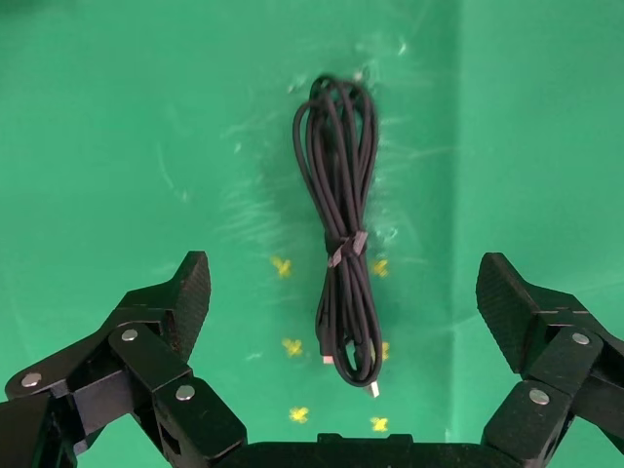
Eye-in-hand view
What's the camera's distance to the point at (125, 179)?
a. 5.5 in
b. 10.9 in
b
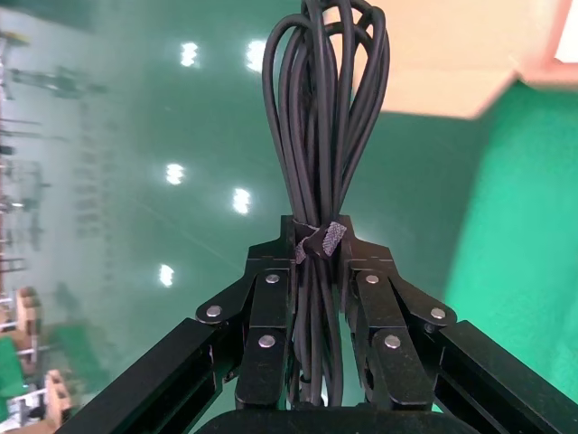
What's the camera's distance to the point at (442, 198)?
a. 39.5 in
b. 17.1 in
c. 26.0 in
b
